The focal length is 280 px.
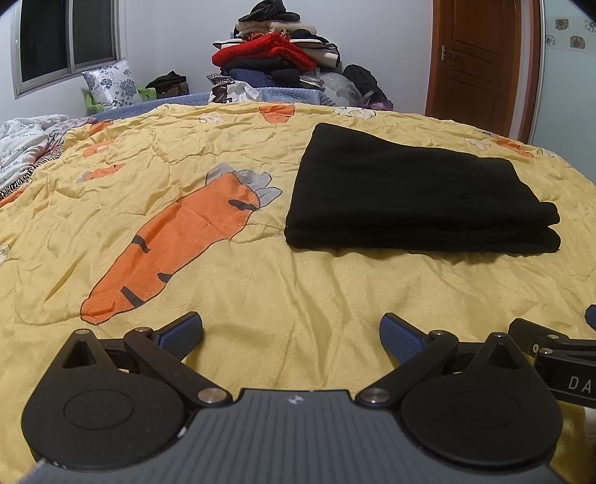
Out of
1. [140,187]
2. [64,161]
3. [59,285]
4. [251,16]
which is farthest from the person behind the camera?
[251,16]

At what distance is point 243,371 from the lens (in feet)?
0.404

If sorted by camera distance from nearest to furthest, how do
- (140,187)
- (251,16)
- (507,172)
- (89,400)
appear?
(89,400) < (507,172) < (140,187) < (251,16)

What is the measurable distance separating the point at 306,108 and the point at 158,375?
0.662 m

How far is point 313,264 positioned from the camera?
18.5 centimetres

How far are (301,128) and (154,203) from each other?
1.025ft

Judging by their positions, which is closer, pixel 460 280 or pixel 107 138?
pixel 460 280

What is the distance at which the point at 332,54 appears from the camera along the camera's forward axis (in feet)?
5.504

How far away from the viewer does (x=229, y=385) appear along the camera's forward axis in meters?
0.117

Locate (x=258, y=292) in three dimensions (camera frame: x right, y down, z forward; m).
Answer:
(-0.023, 0.023, 0.164)

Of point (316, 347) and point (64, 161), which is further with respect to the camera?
point (64, 161)

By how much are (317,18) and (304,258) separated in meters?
2.561

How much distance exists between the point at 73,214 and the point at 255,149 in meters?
0.255

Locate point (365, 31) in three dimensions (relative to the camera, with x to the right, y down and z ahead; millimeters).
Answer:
(576, -1878, 1770)

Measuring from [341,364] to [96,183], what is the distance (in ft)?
1.240

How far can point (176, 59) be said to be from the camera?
210.7 centimetres

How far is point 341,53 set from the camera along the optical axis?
193.4 centimetres

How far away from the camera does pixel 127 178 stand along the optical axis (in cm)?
31.0

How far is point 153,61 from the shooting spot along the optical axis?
2.100 m

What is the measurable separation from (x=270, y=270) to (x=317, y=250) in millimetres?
38

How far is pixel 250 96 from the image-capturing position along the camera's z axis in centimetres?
81.1

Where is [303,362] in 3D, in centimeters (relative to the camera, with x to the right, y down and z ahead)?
(0.3, 5.2, 12.7)

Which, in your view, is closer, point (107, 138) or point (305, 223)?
point (305, 223)
